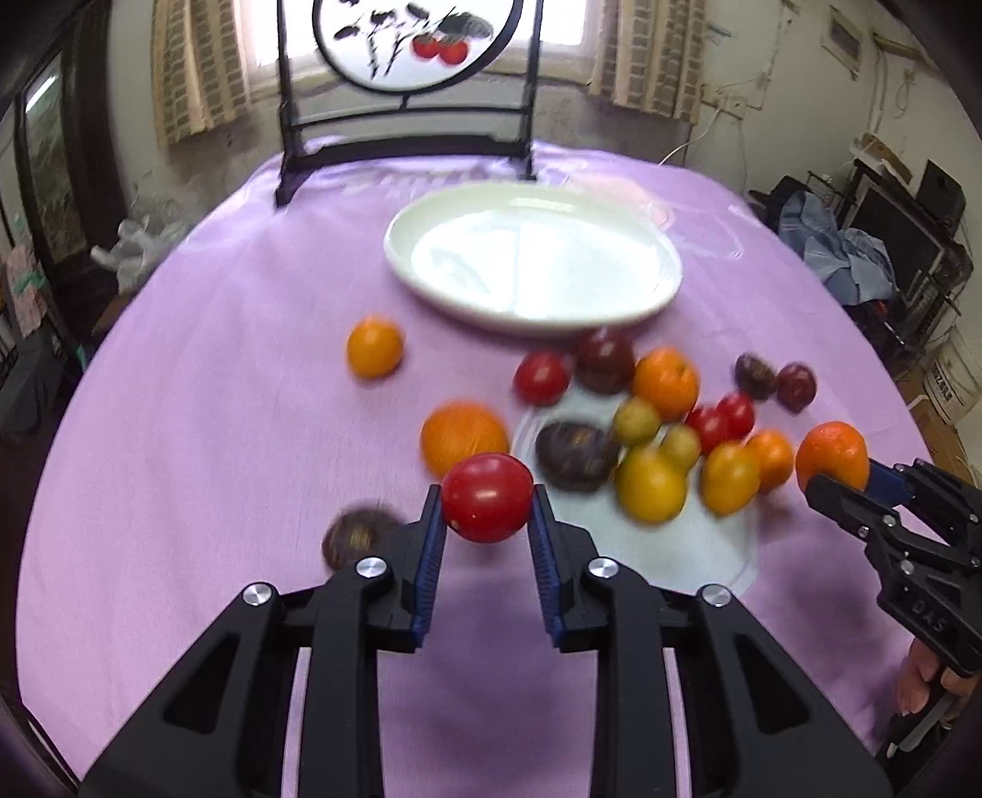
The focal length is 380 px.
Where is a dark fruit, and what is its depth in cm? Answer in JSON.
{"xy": [356, 538], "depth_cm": 15.3}
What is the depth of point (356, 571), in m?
0.07
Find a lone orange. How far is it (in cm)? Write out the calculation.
Pixel: (375, 347)
Endpoints: (373, 380), (376, 316)
Apparent size = √((376 - 373)² + (380 - 316)²) = 64 px
True size ≈ 4.0 cm
Distance from the camera = focal length · true size / apparent size = 380 · 4.0 / 64 = 23.8 cm
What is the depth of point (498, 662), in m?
0.14
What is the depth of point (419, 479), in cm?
19.3
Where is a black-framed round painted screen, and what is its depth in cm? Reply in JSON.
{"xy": [409, 86], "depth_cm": 36.2}
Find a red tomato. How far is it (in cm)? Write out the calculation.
Pixel: (487, 496)
Endpoints: (487, 453), (487, 543)
Apparent size = 543 - 453 = 90 px
True size ≈ 2.8 cm
Distance from the camera = focal length · true size / apparent size = 380 · 2.8 / 90 = 11.8 cm
